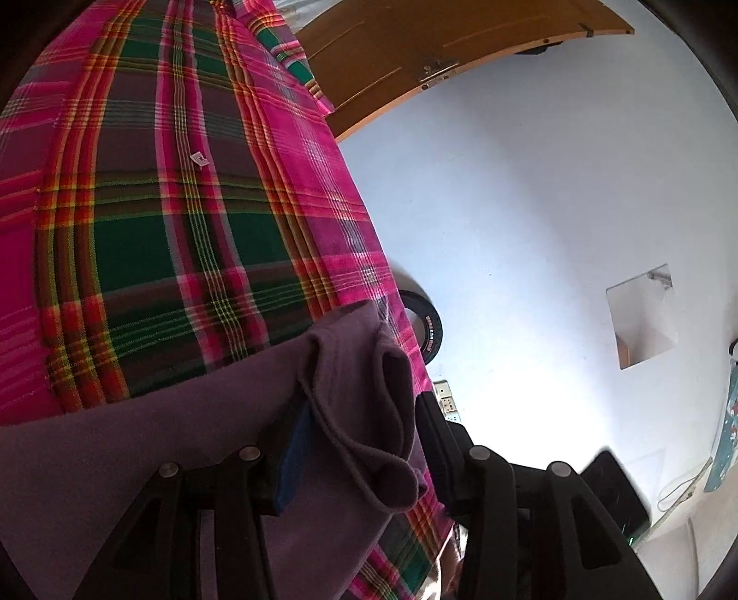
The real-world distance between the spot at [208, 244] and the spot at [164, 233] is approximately 1.0 inches.
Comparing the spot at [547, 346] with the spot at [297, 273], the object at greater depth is the spot at [547, 346].
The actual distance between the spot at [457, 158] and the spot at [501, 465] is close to 50.8 inches.
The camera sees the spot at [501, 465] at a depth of 2.8 inches.
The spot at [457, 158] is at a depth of 40.9 inches.
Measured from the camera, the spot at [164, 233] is 4.1 inches away.
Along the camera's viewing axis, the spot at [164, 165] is 4.1 inches out.
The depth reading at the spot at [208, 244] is 4.8 inches.
